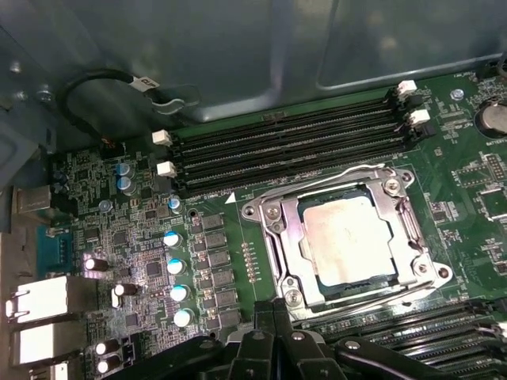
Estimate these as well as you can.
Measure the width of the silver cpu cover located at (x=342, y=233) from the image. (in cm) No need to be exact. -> Around 8 cm
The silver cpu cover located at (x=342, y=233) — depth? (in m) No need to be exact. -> Around 0.17 m
